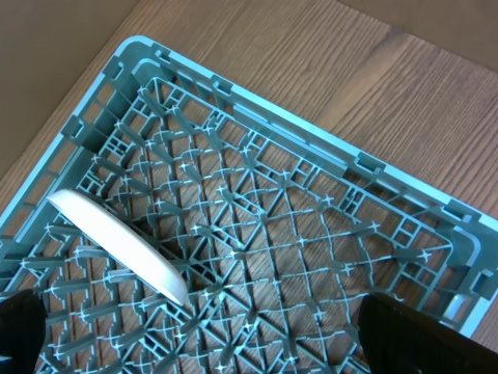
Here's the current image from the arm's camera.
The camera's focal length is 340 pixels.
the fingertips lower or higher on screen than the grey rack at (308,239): lower
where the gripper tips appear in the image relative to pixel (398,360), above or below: above
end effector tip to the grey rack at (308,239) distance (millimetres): 366
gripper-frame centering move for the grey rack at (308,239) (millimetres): right 136, down 171
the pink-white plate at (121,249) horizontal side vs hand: left
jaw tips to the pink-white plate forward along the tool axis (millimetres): 201
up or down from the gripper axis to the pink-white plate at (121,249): down
